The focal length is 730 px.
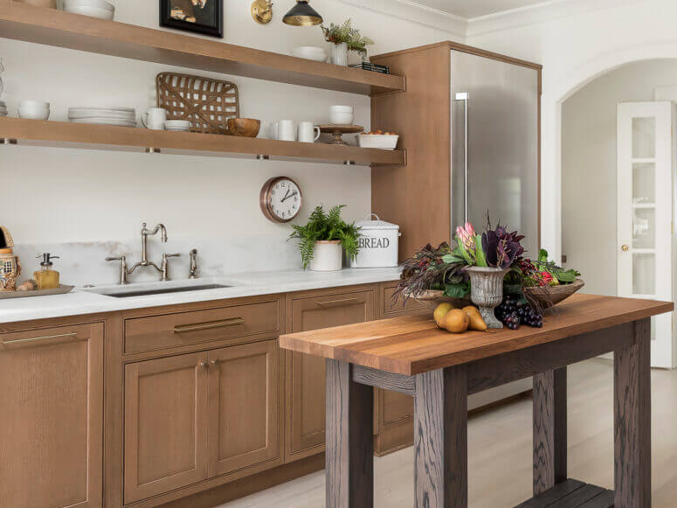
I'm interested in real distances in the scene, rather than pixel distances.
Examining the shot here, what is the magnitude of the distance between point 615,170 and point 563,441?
143 inches

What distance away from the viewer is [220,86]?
151 inches

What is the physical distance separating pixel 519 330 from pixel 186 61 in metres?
2.20

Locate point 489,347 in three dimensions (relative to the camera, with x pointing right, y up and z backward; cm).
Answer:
(43, -26, -205)

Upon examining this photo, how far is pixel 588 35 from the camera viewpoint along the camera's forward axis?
4.52 metres

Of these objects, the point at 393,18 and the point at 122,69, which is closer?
the point at 122,69

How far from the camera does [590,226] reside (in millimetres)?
6245

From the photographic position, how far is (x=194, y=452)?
124 inches

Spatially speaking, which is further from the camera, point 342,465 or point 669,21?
point 669,21

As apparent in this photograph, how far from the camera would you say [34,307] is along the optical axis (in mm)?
2700

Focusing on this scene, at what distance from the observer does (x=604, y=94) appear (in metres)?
6.13

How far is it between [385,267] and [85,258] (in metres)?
1.68

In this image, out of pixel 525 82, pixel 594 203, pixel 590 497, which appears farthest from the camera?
pixel 594 203

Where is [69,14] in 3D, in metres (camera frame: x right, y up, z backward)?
(-1.09, 0.98, -3.01)

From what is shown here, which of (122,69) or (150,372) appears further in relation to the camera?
(122,69)

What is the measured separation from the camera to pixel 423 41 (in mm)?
4905

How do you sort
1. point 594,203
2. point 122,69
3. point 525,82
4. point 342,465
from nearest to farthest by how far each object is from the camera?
1. point 342,465
2. point 122,69
3. point 525,82
4. point 594,203

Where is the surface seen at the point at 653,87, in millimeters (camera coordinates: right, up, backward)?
(2639, 1387, -5863)

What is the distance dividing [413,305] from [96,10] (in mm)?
2157

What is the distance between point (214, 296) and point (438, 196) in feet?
5.50

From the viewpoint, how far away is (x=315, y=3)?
4257 mm

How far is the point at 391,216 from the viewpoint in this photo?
459 centimetres

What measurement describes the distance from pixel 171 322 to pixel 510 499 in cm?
167
